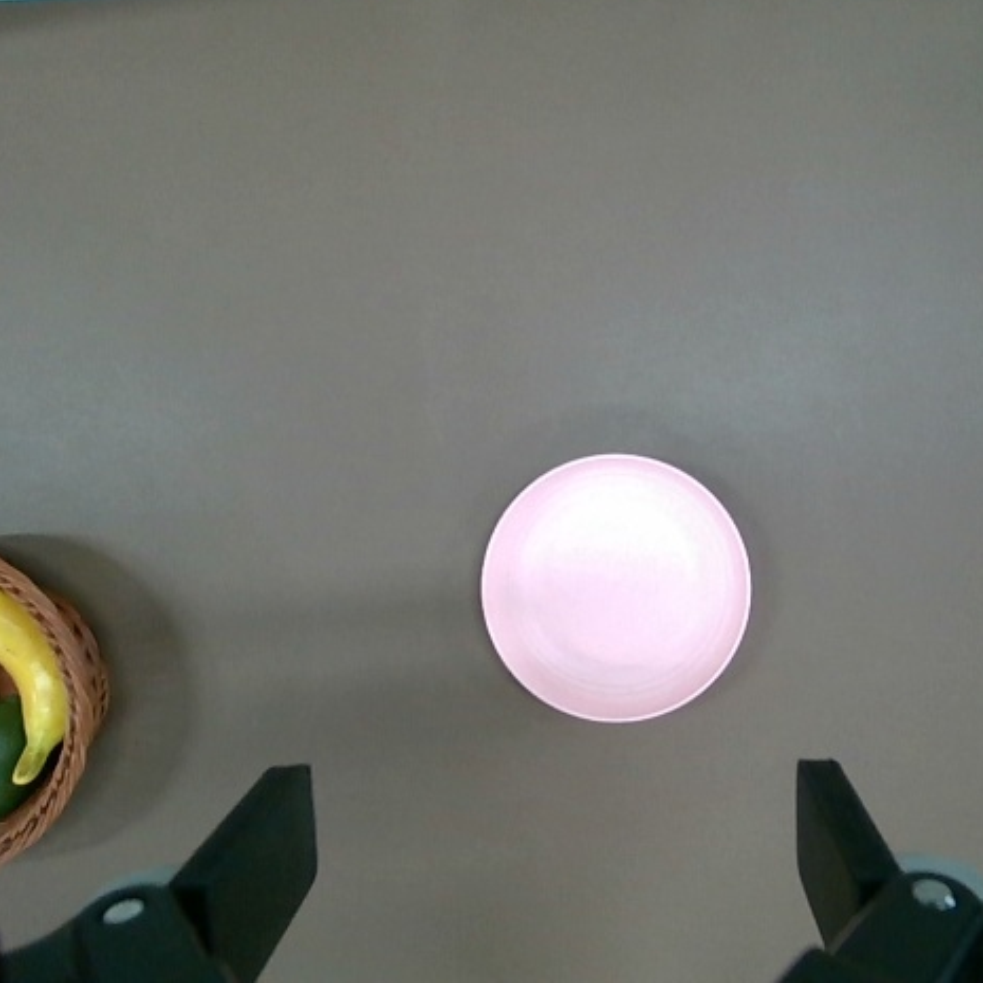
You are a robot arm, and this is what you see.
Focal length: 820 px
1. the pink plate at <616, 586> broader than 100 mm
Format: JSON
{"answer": true}
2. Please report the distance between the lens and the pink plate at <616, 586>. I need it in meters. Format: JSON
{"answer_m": 0.611}
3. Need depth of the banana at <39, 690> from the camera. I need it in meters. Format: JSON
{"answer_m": 0.570}
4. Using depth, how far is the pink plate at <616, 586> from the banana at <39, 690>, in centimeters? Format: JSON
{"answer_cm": 41.4}
